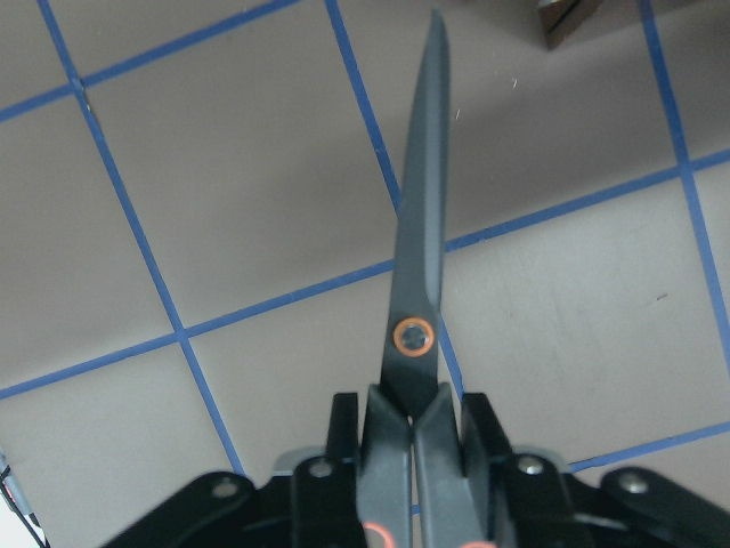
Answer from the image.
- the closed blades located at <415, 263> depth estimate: 14cm
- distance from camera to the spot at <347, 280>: 48cm
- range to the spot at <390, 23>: 43cm
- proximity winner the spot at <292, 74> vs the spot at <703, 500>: the spot at <703, 500>
